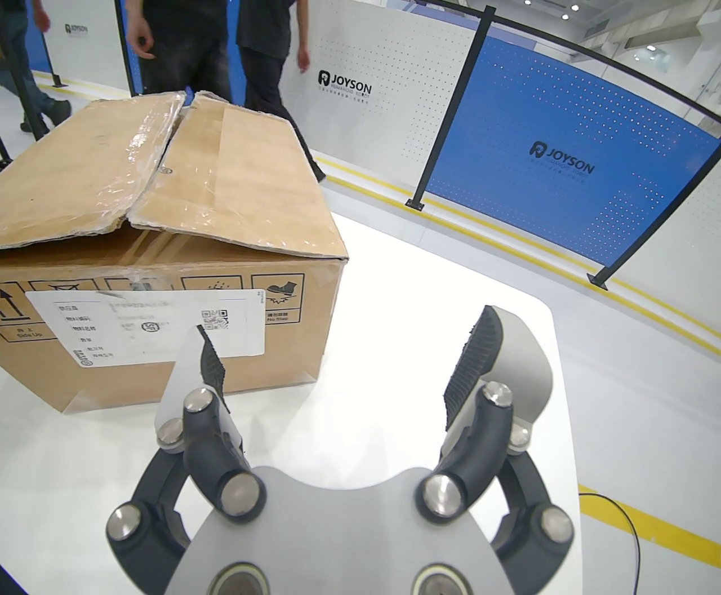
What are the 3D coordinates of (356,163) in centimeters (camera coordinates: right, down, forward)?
(3.6, -109.8, 221.5)

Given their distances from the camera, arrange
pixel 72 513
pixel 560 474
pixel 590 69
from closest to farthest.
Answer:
pixel 72 513 → pixel 560 474 → pixel 590 69

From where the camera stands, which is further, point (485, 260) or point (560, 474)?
point (485, 260)

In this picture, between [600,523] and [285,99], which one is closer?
[600,523]

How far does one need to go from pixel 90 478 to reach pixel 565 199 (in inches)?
94.89

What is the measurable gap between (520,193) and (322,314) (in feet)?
7.109

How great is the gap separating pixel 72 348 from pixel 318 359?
0.184 meters

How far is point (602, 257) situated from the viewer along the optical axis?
187.8 centimetres

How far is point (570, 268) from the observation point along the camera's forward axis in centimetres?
194.0

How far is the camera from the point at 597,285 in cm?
187.7

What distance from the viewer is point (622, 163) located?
1.514 metres

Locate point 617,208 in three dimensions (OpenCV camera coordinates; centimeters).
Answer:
(173.8, -58.9, 166.2)

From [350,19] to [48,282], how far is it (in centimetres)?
230.1

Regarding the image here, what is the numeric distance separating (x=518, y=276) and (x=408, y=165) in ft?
3.720

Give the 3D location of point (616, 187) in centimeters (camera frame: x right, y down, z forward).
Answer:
(167.6, -69.9, 160.0)

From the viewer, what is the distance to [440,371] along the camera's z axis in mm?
334

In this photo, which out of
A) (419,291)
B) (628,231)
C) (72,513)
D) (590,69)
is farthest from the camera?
(628,231)

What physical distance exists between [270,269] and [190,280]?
0.049m

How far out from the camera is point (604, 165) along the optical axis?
156.3 centimetres

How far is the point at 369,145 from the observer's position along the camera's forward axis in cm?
207.6

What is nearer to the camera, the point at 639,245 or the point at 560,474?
the point at 560,474

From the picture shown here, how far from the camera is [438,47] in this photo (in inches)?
61.29

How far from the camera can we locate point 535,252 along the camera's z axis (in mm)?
1981
